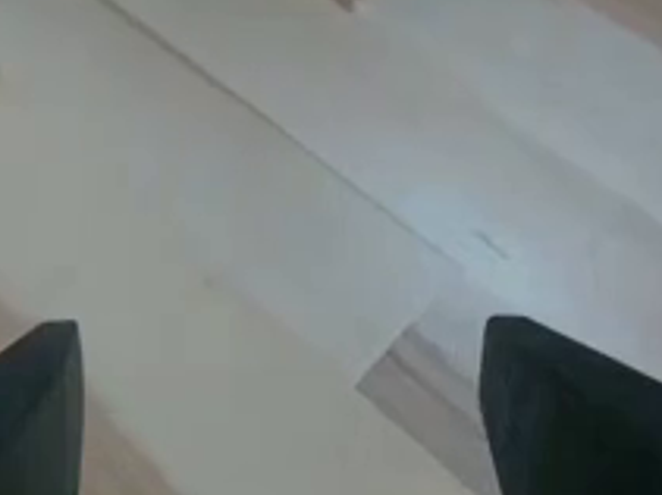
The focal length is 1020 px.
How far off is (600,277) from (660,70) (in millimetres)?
65

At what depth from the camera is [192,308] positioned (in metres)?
0.291

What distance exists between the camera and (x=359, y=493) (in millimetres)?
269

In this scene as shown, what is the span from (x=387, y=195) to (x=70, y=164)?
0.323 feet

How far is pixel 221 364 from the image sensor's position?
11.21 inches

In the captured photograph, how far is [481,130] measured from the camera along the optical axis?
0.990 ft

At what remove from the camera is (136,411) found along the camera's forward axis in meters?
0.282

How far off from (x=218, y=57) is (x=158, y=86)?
21 millimetres

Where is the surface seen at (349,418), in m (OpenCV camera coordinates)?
(0.004, 0.045, 0.276)

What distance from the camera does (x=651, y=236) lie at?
0.939ft

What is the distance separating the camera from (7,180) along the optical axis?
0.312 meters

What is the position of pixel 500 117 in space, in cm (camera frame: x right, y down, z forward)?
(4.8, -3.8, 30.3)

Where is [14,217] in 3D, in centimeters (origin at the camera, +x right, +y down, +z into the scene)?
(-9.9, -0.9, 30.7)

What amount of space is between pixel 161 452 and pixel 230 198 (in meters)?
0.076

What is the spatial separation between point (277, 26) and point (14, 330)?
125mm

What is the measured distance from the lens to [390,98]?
1.012ft

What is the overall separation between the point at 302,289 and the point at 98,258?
6.2 centimetres

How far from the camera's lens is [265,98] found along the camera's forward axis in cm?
31.3
